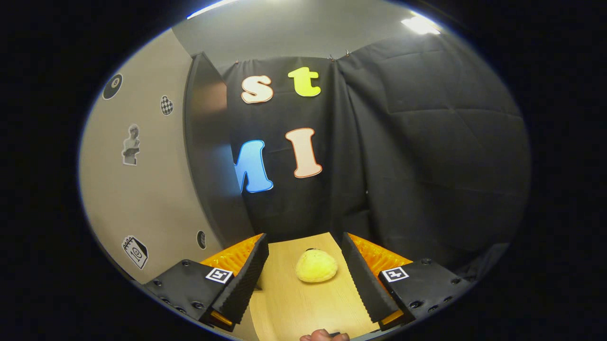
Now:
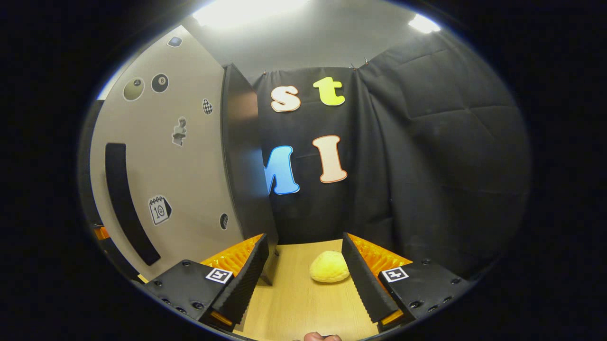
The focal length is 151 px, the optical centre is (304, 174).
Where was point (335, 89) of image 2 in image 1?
[311, 79]
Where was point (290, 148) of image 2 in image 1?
[261, 143]
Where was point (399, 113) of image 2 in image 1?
[378, 107]
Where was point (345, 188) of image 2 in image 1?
[320, 182]
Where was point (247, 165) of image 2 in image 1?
[215, 163]
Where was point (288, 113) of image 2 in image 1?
[259, 104]
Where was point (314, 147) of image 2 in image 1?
[287, 141]
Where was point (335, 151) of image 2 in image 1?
[309, 145]
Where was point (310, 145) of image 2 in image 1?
[283, 138]
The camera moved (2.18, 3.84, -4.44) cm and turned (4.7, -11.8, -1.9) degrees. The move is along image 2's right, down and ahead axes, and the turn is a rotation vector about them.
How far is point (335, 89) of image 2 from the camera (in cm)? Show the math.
Match in image 1: (311, 79)
Lens distortion: too large to triangulate
Depth: about 90.0 cm
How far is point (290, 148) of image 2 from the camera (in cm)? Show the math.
Match in image 1: (261, 143)
Lens distortion: small
With the camera's turn undone = (261, 143) rotated by (-4.7, 11.8, 1.9) degrees = (294, 156)
Shift in y = 156 - 148 = 8 px, too small to triangulate
Depth: about 86.6 cm
